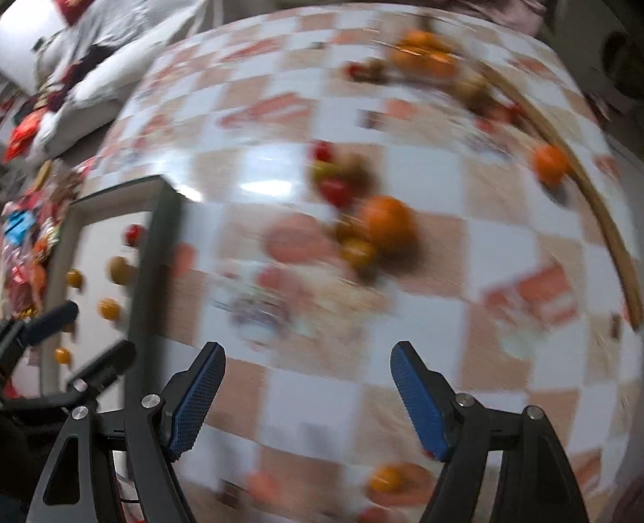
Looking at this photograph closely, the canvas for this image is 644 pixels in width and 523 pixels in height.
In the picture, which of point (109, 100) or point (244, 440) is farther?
point (109, 100)

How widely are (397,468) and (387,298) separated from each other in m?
0.12

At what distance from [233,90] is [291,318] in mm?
288

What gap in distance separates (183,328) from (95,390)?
11.2cm

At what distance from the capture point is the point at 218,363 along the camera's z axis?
0.340 feet

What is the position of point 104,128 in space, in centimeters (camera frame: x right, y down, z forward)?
(-156.0, -101.2, 130.5)

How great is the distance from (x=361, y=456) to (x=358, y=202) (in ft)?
0.62

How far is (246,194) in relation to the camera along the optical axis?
0.739 ft

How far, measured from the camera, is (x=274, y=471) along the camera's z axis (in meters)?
0.16

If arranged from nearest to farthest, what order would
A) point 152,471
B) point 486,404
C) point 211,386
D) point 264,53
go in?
point 152,471 < point 211,386 < point 486,404 < point 264,53

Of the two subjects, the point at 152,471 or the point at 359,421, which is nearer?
the point at 152,471

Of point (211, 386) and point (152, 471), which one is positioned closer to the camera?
point (152, 471)

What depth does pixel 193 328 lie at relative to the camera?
0.20 m

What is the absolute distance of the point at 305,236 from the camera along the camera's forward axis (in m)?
0.20

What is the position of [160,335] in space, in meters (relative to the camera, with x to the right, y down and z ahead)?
(-0.144, 0.065, 0.203)

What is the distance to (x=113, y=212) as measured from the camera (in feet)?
0.85

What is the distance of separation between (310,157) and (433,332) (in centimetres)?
17.3

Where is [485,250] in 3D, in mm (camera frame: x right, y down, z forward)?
(123, -10, 177)

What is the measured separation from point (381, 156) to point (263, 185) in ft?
0.34

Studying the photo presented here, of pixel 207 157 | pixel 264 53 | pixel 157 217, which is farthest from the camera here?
pixel 264 53

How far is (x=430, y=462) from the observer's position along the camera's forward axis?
140 mm

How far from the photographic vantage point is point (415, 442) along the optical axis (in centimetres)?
14.8

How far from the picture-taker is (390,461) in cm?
14.6
